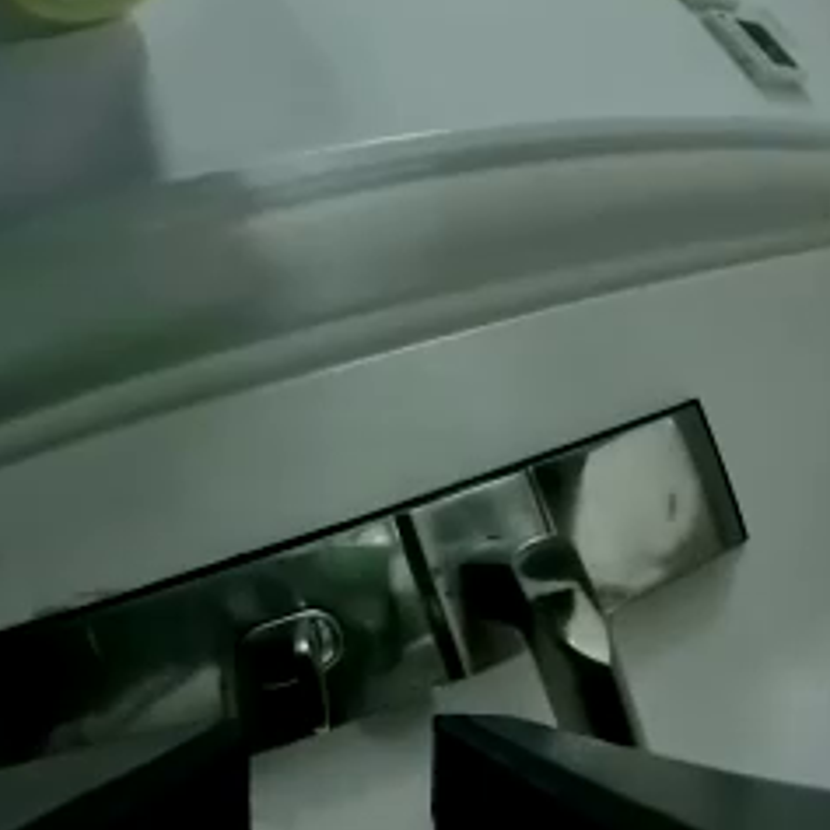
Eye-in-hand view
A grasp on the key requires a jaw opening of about 3.1 cm.
